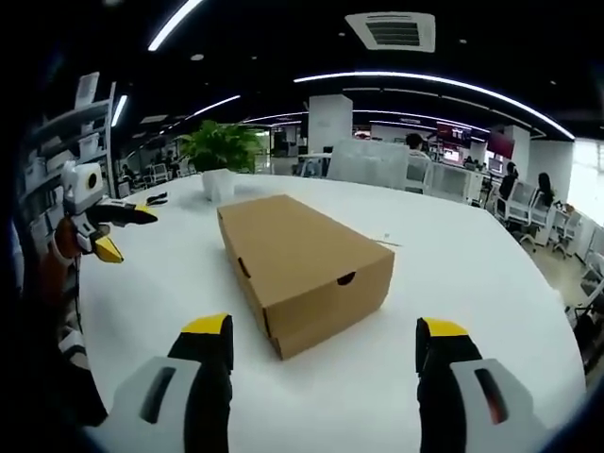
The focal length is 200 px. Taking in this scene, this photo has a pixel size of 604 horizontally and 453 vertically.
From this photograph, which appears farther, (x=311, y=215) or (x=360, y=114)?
(x=360, y=114)

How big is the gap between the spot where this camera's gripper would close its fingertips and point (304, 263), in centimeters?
7.6

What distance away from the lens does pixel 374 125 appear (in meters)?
4.72

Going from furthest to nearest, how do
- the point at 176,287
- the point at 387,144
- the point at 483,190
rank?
the point at 483,190, the point at 387,144, the point at 176,287

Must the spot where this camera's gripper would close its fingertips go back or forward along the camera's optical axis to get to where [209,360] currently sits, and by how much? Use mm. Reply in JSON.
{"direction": "back", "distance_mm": 71}

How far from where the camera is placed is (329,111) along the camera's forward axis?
431.6 centimetres

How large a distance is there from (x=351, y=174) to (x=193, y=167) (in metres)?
0.82

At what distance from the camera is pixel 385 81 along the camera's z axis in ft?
11.03

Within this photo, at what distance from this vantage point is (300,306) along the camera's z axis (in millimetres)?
160

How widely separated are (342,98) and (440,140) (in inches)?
107.63

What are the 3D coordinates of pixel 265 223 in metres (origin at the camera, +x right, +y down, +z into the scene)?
(-0.074, -0.011, 0.291)

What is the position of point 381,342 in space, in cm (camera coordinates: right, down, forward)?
(8.1, 13.6, 20.4)

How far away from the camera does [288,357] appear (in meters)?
0.18

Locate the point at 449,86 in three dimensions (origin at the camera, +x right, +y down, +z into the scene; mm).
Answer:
(3028, -3249, 2768)

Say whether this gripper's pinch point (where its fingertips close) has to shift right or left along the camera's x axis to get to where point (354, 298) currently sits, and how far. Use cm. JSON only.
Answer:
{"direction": "right", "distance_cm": 3.0}

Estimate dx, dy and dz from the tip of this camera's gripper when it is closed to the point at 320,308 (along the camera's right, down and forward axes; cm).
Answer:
(-0.6, 1.7, 4.7)

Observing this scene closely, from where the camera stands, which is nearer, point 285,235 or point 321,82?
point 285,235

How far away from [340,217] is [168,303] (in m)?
0.47

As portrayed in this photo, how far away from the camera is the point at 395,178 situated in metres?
0.99

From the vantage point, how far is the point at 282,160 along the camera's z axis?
15.817 ft

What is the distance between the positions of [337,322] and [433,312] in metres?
0.15

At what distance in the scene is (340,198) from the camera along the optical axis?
2.415 ft

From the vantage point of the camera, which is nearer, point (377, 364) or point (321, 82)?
point (377, 364)

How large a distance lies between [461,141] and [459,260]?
343.8 centimetres

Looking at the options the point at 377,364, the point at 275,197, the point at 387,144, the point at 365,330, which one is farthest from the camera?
the point at 387,144

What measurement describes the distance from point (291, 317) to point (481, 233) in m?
0.65

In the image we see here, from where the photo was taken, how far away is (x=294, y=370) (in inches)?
6.82
